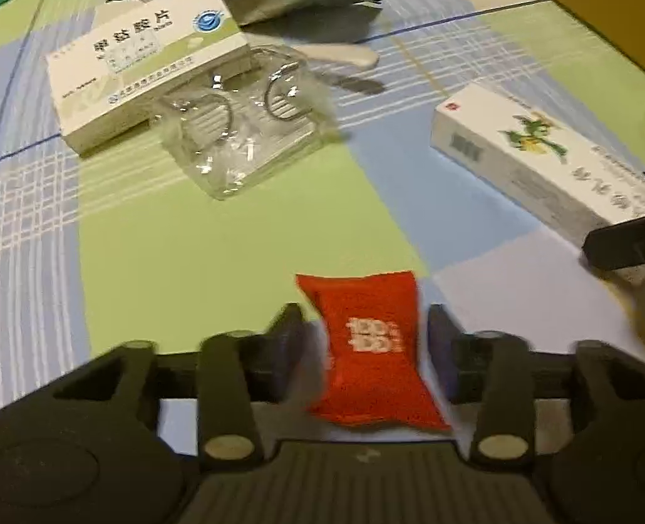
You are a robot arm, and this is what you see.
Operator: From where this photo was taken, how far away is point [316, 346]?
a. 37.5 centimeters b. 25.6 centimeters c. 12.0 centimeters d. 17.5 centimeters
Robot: d
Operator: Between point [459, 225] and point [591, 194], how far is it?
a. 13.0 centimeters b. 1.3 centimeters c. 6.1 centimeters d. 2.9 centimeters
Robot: c
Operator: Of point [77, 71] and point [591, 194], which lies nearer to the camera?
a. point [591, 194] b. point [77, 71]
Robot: a
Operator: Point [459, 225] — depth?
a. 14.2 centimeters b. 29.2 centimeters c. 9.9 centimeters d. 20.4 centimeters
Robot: d
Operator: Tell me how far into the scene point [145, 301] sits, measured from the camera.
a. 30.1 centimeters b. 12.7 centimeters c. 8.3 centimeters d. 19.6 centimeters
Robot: d
